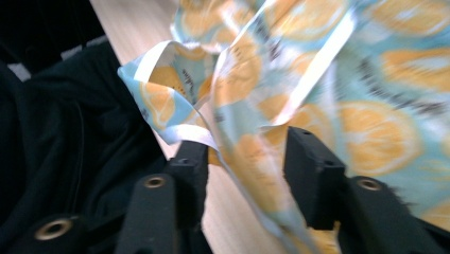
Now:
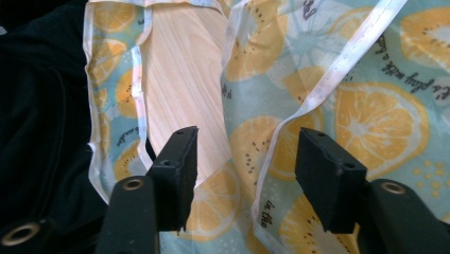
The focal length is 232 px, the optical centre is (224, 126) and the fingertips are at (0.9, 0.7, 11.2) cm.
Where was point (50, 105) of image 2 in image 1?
[73, 132]
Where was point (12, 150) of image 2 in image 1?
[44, 170]
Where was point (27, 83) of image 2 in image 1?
[54, 112]
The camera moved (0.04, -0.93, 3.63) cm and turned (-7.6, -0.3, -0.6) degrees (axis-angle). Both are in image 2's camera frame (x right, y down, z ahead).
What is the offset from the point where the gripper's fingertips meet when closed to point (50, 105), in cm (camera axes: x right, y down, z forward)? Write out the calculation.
In image 1: (73, 132)
Lens distortion: small
With the camera's turn undone = (73, 132) rotated by (7.6, 0.3, 0.6) degrees = (74, 100)
Shift in x = 74 - 50 = 24 px
Pixels from centre = 74 - 224 = -150 px
Depth = (focal length * move right - pixels from centre * move ahead) / shift = (232 * 0.04 - (-150) * 3.63) / 24 = (9.28 - (-544.5)) / 24 = 553.78 / 24 = 23.1 cm
Right of the camera ~ -17.6 cm
Down from the camera ~ -2.2 cm
Offset = (right, down, depth) - fingertips = (-17.6, -2.2, 23.1) - (0.9, 0.7, 11.2) = (-18.5, -2.9, 11.9) cm
Between the fingers? no
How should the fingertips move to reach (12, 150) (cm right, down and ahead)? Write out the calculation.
In image 1: (44, 170)
Lens distortion: small
With the camera's turn undone = (44, 170) rotated by (7.6, 0.3, 0.6) degrees = (48, 137)
Shift in x = 48 - 12 = 36 px
Pixels from centre = 48 - 224 = -176 px
Depth = (focal length * move right - pixels from centre * move ahead) / shift = (232 * 0.04 - (-176) * 3.63) / 36 = (9.28 - (-638.88)) / 36 = 648.16 / 36 = 18.0 cm
Right of the camera ~ -16.7 cm
Down from the camera ~ 1.9 cm
Offset = (right, down, depth) - fingertips = (-16.7, 1.9, 18.0) - (0.9, 0.7, 11.2) = (-17.6, 1.2, 6.8) cm
Between the fingers? no
